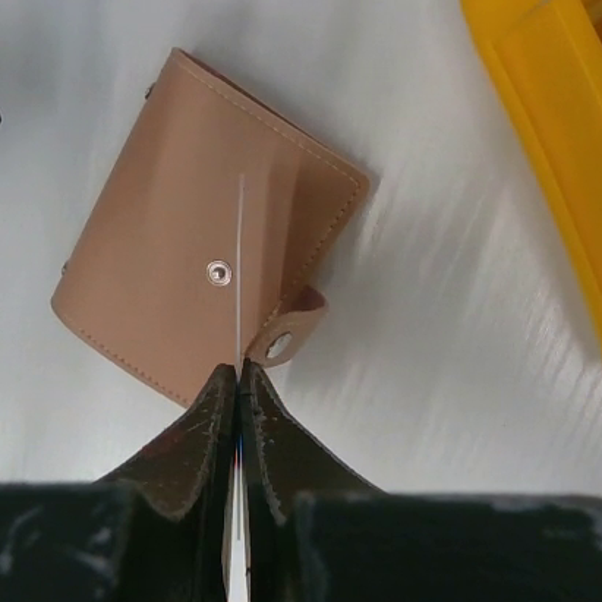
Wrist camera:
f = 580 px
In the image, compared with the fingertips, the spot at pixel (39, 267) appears higher.
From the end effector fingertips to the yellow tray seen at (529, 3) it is 0.11 meters.
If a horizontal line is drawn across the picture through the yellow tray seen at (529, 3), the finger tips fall below it.
